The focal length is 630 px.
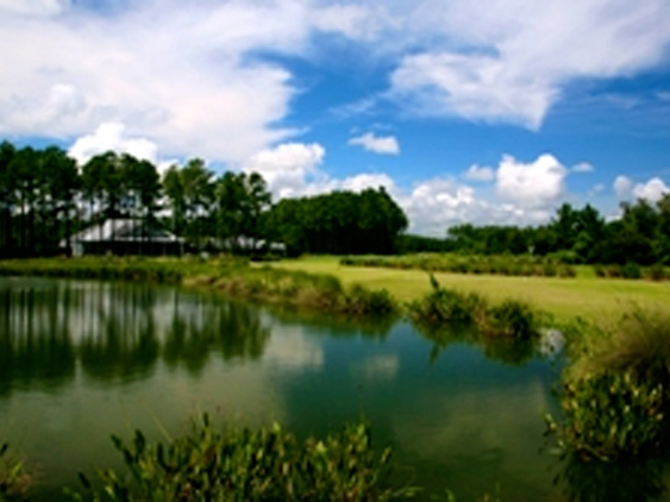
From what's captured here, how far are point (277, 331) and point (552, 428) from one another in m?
12.2

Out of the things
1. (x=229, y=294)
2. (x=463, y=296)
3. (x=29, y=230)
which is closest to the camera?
(x=463, y=296)

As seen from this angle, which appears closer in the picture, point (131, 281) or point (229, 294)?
point (229, 294)

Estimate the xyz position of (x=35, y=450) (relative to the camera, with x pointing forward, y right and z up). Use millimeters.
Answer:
(8621, -4066, -2707)

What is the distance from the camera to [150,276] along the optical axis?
143 ft

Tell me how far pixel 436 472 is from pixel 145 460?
3.67 metres

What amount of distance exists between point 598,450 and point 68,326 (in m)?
17.8

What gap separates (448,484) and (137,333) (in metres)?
14.6

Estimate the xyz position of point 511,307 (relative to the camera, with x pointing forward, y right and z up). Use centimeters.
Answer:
(1942, 552, -177)

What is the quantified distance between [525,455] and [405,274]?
3260 centimetres

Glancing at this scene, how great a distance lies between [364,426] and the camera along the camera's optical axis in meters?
7.05

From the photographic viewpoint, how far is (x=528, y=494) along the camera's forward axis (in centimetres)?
744

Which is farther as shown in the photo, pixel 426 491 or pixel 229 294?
pixel 229 294

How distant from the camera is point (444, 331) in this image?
66.9 feet

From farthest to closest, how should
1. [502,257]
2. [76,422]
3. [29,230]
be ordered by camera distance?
[29,230], [502,257], [76,422]

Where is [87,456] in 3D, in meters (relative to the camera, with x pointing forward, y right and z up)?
(8.37, -3.27, -2.71)

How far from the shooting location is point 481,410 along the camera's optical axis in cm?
1107

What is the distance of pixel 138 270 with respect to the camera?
1758 inches

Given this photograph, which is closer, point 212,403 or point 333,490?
point 333,490

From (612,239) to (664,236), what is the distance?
7.48 m

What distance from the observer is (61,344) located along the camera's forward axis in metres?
17.6

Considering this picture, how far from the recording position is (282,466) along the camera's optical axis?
6525 millimetres

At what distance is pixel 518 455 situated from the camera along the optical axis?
8.75 meters
